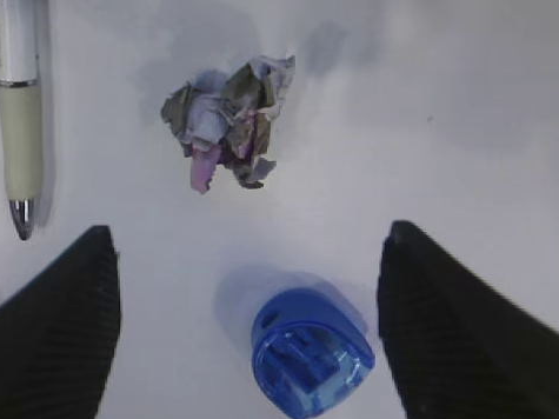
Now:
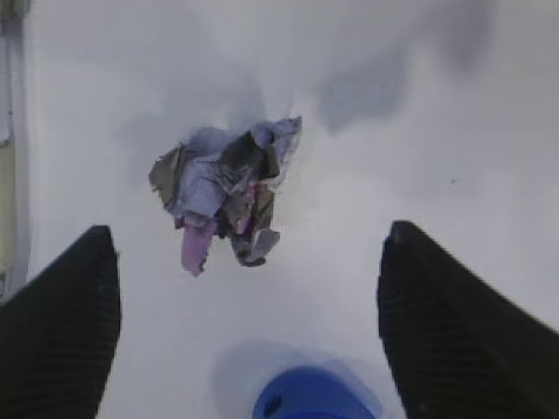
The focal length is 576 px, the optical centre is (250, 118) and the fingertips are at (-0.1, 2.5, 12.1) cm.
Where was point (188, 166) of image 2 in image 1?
[195, 101]
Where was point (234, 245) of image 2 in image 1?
[236, 172]
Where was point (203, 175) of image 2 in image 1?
[208, 108]
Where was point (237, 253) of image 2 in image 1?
[238, 177]
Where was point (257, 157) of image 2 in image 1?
[255, 87]
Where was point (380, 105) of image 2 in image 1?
[362, 49]
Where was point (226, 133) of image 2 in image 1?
[228, 74]
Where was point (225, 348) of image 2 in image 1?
[227, 267]
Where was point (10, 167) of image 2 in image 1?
[37, 103]
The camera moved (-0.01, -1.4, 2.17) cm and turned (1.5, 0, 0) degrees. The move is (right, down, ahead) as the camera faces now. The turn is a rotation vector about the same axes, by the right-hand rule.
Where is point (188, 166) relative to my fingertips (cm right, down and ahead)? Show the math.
In image 1: (195, 101)
Lens distortion: small
Without the rotation = (195, 101) rotated by (-1.5, 0, 0) degrees = (195, 116)
Parallax in y = 116 - 166 = -50 px
Pixels from centre = 116 - 118 = -2 px
Depth = (focal length · move down - pixels from centre · move ahead) / parallax = (576 · (-1.4) - (-2) · 2.17) / (-50) = (-806.4 - (-4.34)) / (-50) = -802.06 / (-50) = 16.0 cm
Right of the camera = (x - centre x) · depth / focal length = (188 - 250) · 16.0 / 576 = -1.7 cm
Down from the camera = (y - centre y) · depth / focal length = (166 - 118) · 16.0 / 576 = 1.3 cm
From the fingertips = (right, down, depth) - fingertips = (-1.7, 1.3, 16.0) - (-0.1, 2.5, 12.1) = (-1.6, -1.2, 3.9) cm
Between the fingers? no
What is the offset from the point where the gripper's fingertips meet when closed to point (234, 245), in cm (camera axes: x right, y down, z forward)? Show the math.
In image 1: (236, 172)
Lens distortion: small
Without the rotation = (236, 172) rotated by (-1.5, 0, 0) degrees = (236, 187)
Parallax in y = 187 - 245 = -58 px
Pixels from centre = 187 - 118 = 69 px
Depth = (focal length · move down - pixels from centre · move ahead) / parallax = (576 · (-1.4) - 69 · 2.17) / (-58) = (-806.4 - 149.73) / (-58) = -956.13 / (-58) = 16.5 cm
Right of the camera = (x - centre x) · depth / focal length = (234 - 250) · 16.5 / 576 = -0.5 cm
Down from the camera = (y - centre y) · depth / focal length = (245 - 118) · 16.5 / 576 = 3.6 cm
From the fingertips = (right, down, depth) - fingertips = (-0.5, 3.6, 16.5) - (-0.1, 2.5, 12.1) = (-0.4, 1.1, 4.4) cm
Between the fingers? no
